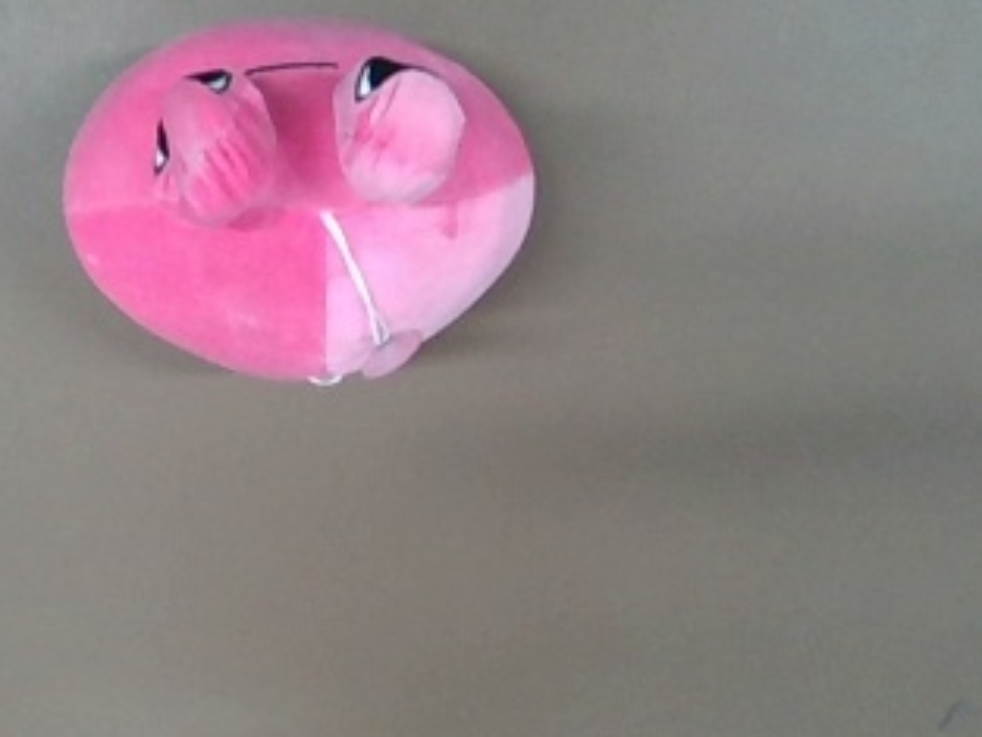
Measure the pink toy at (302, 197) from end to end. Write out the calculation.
Physical size ≈ 16.6 cm
Endpoints: (104, 98), (486, 289)
Apparent size = √((486 - 104)² + (289 - 98)²) = 427 px
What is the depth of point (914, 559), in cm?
60.8
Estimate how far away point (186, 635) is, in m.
0.62
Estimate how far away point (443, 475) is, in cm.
60.0
